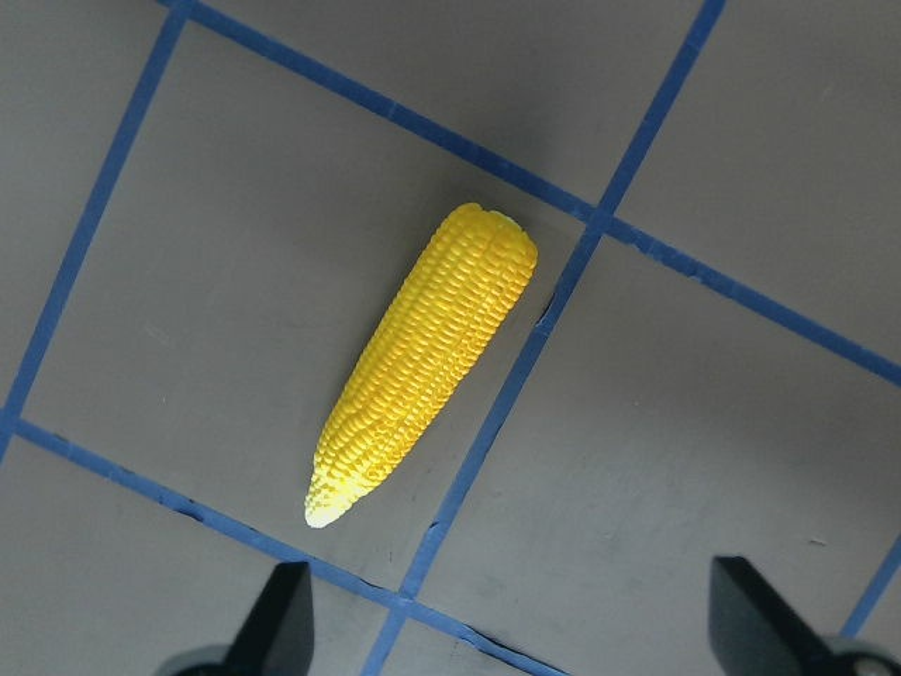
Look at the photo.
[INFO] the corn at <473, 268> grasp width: 46 millimetres
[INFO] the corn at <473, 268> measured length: 183 millimetres
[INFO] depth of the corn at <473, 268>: 297 millimetres
